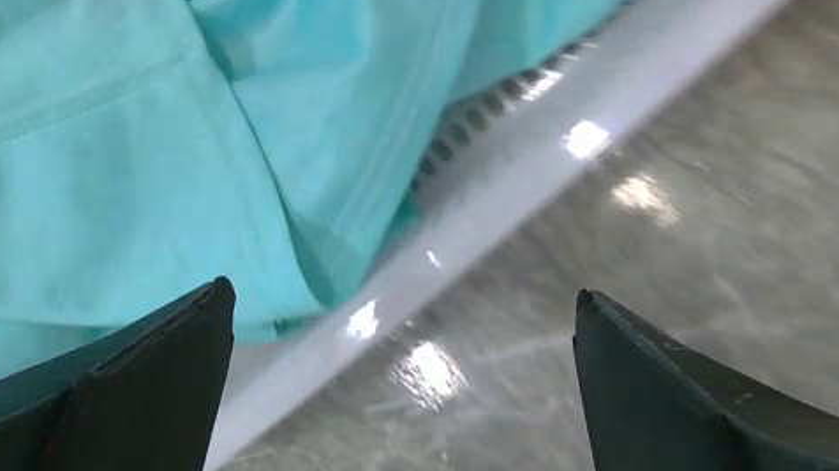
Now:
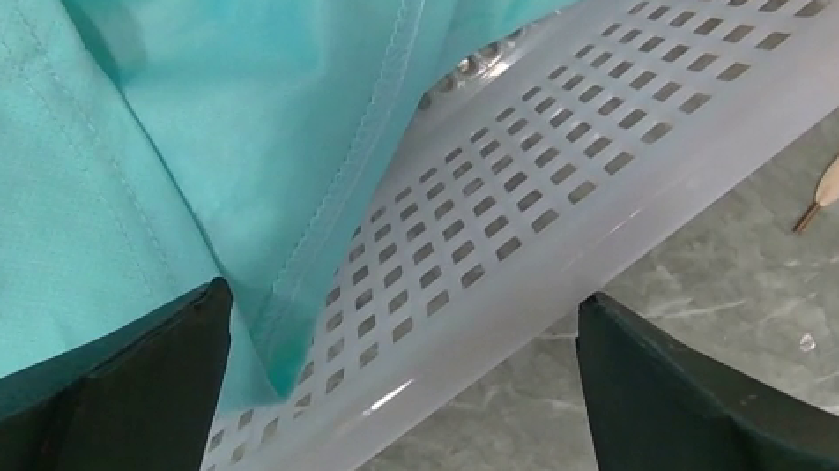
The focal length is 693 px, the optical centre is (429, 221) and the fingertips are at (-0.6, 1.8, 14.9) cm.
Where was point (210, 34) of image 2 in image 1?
[299, 49]
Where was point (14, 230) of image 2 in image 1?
[154, 177]
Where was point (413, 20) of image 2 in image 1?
[439, 25]
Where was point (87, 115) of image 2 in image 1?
[206, 98]
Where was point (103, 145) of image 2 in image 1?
[215, 119]
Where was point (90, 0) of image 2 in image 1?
[221, 30]
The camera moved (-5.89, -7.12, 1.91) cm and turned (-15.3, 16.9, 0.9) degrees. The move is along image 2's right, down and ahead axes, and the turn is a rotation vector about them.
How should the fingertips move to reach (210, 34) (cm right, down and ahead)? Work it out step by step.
Same point in image 1: (299, 49)
Lens distortion: small
With the camera's turn undone = (299, 49) rotated by (15.3, -16.9, -0.9) degrees = (30, -199)
Disparity in y = -199 - 34 = -233 px
Pixels from centre = -199 - 221 = -420 px
Depth = (focal length × move down - pixels from centre × move ahead) / disparity = (693 × (-7.12) - (-420) × 1.91) / (-233) = (-4934.16 - (-802.2)) / (-233) = -4131.96 / (-233) = 17.7 cm
Right of the camera = (x - centre x) × depth / focal length = (210 - 429) × 17.7 / 693 = -5.6 cm
Down from the camera = (y - centre y) × depth / focal length = (34 - 221) × 17.7 / 693 = -4.8 cm
From the fingertips = (right, down, depth) - fingertips = (-5.6, -4.8, 17.7) - (-0.6, 1.8, 14.9) = (-5.0, -6.6, 2.8) cm
Between the fingers? no
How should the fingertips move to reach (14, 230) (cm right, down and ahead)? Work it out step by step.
Same point in image 1: (154, 177)
Lens distortion: small
With the camera's turn undone = (154, 177) rotated by (15.3, -16.9, -0.9) degrees = (-155, -39)
Disparity in y = -39 - 230 = -269 px
Pixels from centre = -39 - 221 = -260 px
Depth = (focal length × move down - pixels from centre × move ahead) / disparity = (693 × (-7.12) - (-260) × 1.91) / (-269) = (-4934.16 - (-496.6)) / (-269) = -4437.56 / (-269) = 16.5 cm
Right of the camera = (x - centre x) × depth / focal length = (14 - 429) × 16.5 / 693 = -9.9 cm
Down from the camera = (y - centre y) × depth / focal length = (230 - 221) × 16.5 / 693 = 0.2 cm
From the fingertips = (right, down, depth) - fingertips = (-9.9, 0.2, 16.5) - (-0.6, 1.8, 14.9) = (-9.3, -1.6, 1.6) cm
Between the fingers? no
